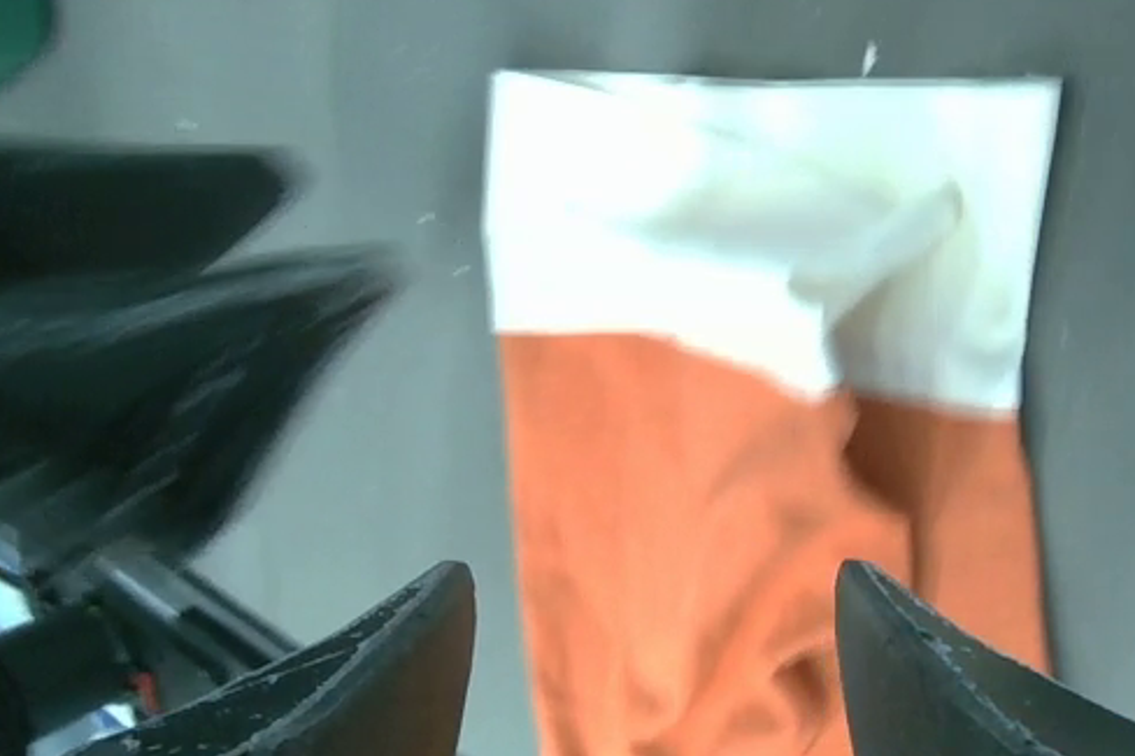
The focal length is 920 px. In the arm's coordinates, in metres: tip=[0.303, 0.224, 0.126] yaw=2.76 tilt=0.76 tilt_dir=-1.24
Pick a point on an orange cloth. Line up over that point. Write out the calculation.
Orange cloth: pixel (694, 501)
Where the gripper would land: (877, 425)
Gap right in the image: about -0.056 m
Gap up in the image: about -0.034 m
Image right, in the arm's axes = (cos(yaw), sin(yaw)) = (cos(2.76), sin(2.76)) = (-0.928, 0.372)
Image up, in the arm's axes = (-sin(yaw), cos(yaw)) = (-0.372, -0.928)
Move = gap right * image right + gap up * image up = -0.056 * (-0.928, 0.372) + (-0.034) * (-0.372, -0.928) = (0.065, 0.011) m
New position = tip + move = (0.303, 0.224) + (0.065, 0.011) = (0.368, 0.235) m
Length of the move = sqrt(0.065^2 + 0.011^2) = 0.066 m
Already lined up (within 0.02 m)? 0.066 >= 0.02, so no
